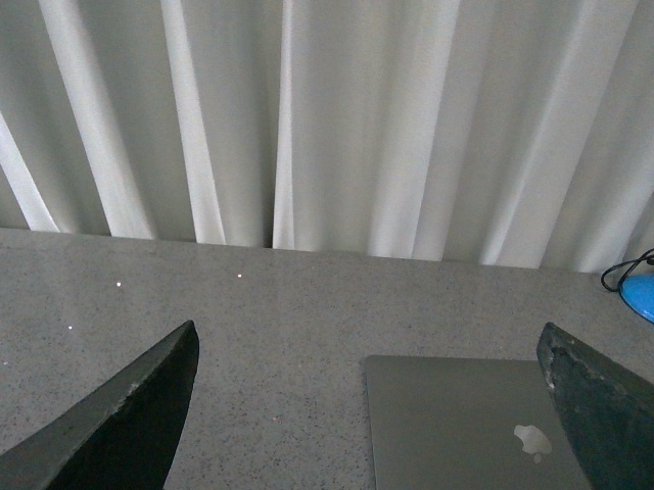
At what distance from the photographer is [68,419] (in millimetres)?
66

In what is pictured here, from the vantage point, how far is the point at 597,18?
45.5 cm

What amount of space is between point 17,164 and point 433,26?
2.029 ft

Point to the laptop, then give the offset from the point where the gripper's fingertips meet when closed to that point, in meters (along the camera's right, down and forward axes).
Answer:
(450, 419), offset (0.115, 0.146, 0.302)

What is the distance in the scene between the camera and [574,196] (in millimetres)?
608

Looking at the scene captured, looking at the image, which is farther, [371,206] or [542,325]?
[371,206]

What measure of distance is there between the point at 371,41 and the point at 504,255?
384 millimetres

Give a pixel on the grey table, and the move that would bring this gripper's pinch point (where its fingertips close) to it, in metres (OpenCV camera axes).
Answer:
(286,306), offset (-0.062, 0.053, 0.451)

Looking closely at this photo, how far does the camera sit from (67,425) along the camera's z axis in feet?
0.214

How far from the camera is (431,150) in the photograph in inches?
21.82

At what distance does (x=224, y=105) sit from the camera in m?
0.540

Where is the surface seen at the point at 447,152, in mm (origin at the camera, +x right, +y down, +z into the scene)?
(166, -136, 558)

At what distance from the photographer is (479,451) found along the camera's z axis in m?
0.374

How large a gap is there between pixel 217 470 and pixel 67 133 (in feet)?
1.772

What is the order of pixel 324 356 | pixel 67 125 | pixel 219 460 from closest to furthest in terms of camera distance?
pixel 219 460 < pixel 324 356 < pixel 67 125

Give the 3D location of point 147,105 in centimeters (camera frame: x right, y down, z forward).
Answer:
(-25.4, -20.8, 57.8)

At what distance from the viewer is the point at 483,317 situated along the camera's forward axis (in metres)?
0.552

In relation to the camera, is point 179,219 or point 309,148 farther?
point 179,219

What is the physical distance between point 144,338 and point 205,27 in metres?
0.380
